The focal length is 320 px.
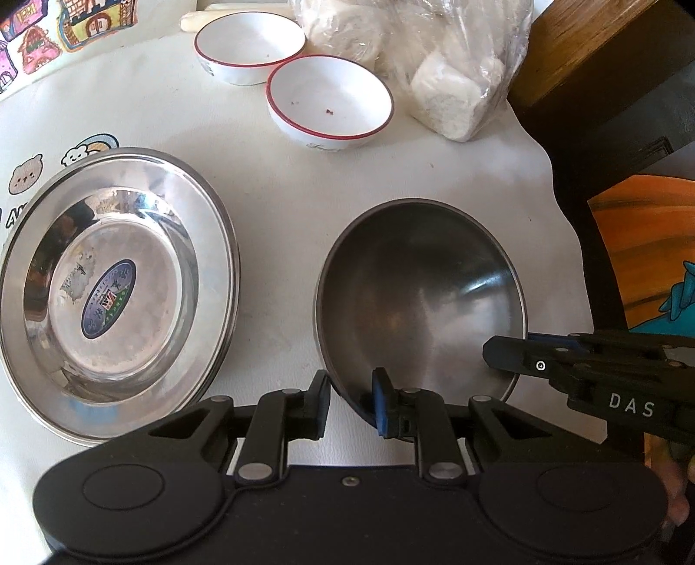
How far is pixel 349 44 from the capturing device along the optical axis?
0.20m

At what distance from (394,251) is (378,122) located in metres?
0.10

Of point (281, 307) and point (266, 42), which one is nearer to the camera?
point (281, 307)

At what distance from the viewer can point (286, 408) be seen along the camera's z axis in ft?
0.30

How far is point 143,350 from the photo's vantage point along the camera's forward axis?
152 millimetres

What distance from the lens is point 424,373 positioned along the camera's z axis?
0.18 m

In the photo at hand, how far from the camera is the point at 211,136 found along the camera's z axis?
7.75 inches

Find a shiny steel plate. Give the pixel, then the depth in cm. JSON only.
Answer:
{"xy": [117, 287], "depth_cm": 15.3}

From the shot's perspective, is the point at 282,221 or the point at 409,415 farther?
the point at 282,221

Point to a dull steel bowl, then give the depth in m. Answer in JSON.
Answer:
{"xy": [419, 296], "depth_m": 0.183}

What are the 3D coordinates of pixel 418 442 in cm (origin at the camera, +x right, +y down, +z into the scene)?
(1.7, 3.5, 7.2)

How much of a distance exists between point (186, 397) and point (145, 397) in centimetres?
3.0

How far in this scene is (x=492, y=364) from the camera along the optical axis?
6.58 inches

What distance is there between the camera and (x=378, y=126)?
0.19 meters

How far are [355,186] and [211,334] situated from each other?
0.14 meters

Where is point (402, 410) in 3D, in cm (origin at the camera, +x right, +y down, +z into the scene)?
(1.7, 3.7, 9.9)

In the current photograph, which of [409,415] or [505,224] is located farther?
[505,224]

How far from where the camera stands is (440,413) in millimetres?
86

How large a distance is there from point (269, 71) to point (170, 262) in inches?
6.08
